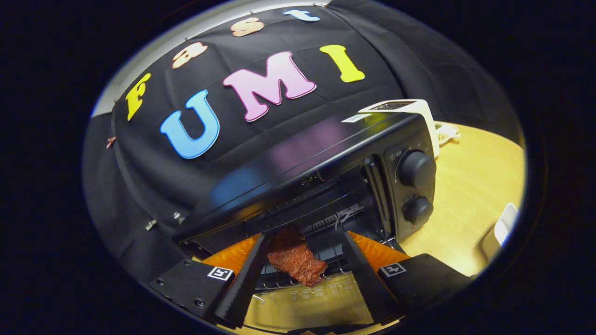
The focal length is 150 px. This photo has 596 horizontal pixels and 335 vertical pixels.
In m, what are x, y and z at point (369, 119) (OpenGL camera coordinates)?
(0.071, 0.066, -0.140)

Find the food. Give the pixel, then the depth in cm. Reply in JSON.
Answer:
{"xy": [296, 257], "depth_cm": 15.5}

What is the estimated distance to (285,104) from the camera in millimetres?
593

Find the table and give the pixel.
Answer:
(470, 186)

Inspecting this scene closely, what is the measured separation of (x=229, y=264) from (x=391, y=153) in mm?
151

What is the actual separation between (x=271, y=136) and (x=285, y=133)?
6.4 centimetres

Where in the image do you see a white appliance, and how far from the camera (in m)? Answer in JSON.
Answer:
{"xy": [409, 109], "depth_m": 0.221}

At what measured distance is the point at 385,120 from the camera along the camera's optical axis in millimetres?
116

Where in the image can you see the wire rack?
(326, 253)

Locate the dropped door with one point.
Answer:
(302,298)

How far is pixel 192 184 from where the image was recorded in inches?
24.05

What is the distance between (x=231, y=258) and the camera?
89 mm

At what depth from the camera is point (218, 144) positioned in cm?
59.7

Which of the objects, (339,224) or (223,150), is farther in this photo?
(223,150)

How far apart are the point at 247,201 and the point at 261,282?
194 millimetres

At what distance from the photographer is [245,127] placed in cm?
59.7

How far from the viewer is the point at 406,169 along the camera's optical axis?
0.104m

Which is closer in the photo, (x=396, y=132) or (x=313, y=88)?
(x=396, y=132)

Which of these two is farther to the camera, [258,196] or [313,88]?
[313,88]

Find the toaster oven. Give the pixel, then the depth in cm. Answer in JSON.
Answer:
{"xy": [298, 186], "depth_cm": 10.0}

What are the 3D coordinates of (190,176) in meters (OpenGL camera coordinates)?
(-0.547, -0.014, -0.599)

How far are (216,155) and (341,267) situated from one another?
671 mm

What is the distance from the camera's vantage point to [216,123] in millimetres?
566
